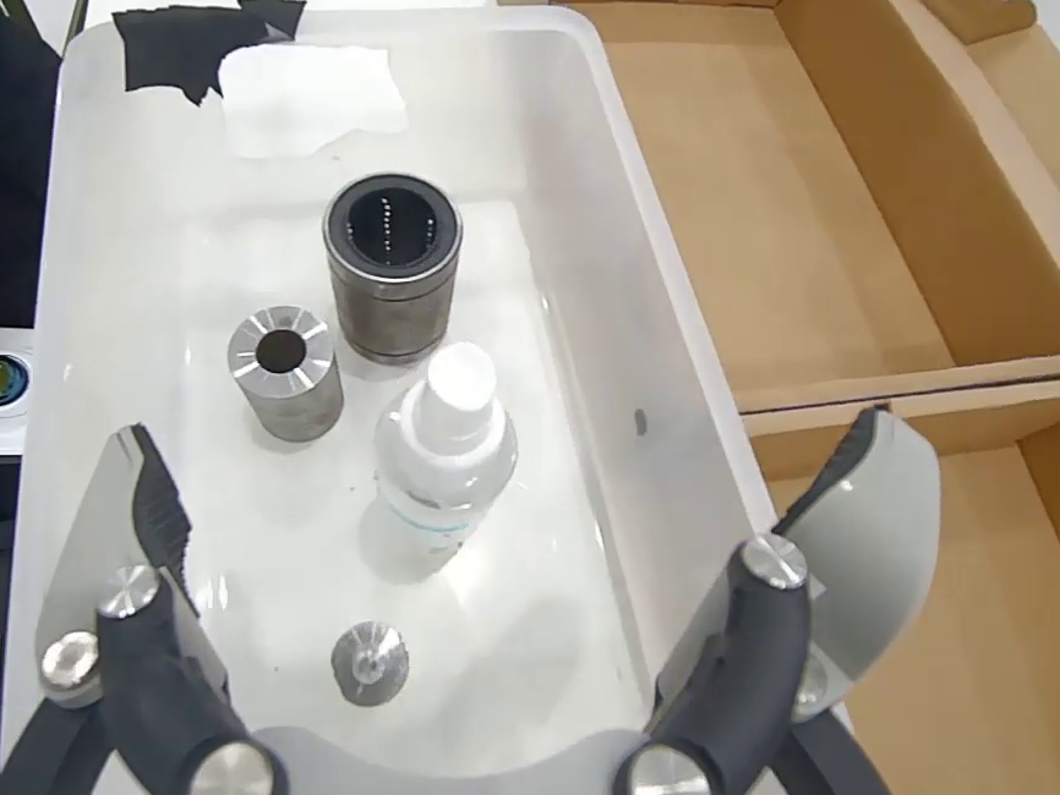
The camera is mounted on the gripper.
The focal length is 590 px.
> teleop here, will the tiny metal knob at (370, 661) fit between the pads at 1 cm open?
no
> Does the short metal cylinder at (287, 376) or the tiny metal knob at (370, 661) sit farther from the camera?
the short metal cylinder
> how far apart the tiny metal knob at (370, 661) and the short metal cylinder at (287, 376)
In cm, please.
10.0 cm
